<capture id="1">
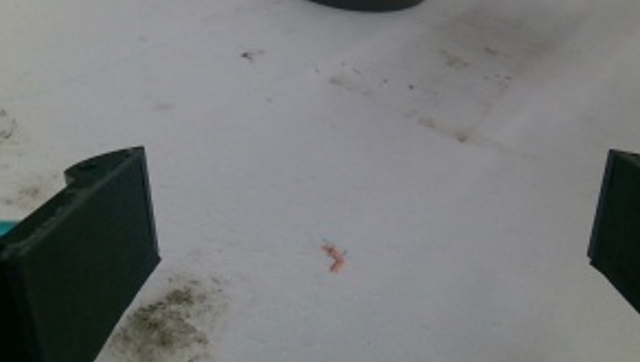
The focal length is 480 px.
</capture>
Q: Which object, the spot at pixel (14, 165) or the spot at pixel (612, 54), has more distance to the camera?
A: The spot at pixel (612, 54)
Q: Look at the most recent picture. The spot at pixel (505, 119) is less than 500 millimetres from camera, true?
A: Yes
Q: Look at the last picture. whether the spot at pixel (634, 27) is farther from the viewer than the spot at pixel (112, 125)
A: Yes
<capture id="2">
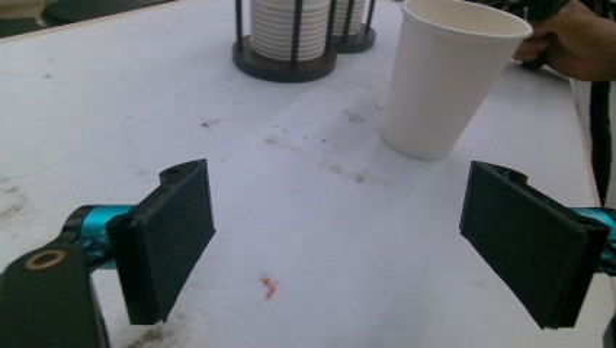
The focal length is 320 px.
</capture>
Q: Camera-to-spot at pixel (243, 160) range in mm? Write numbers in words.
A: Two hundred nine millimetres
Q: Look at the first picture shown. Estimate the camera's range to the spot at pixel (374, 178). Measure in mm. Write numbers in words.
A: One hundred ninety millimetres
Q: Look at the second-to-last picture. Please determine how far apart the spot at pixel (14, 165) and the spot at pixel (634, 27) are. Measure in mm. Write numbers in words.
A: Three hundred ninety-six millimetres
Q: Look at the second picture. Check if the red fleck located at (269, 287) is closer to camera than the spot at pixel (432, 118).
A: Yes
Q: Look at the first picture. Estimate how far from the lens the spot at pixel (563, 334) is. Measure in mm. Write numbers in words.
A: One hundred forty-four millimetres
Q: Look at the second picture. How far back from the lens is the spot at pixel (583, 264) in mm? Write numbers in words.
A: Sixty-four millimetres
